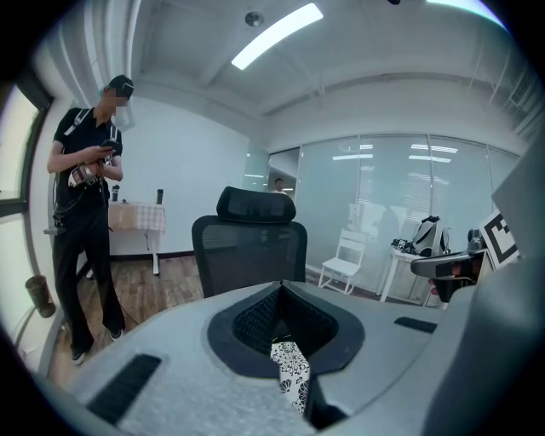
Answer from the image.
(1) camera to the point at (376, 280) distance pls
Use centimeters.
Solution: Estimated at 138.0 centimeters.
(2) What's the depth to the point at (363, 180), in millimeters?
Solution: It's about 1546 millimeters away.
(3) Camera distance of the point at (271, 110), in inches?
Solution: Roughly 91.8 inches from the viewpoint.
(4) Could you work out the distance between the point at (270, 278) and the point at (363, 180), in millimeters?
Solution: It comes to 1790 millimeters.
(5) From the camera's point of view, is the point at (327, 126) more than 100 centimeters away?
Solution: Yes.
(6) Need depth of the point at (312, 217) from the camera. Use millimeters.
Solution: About 2074 millimeters.
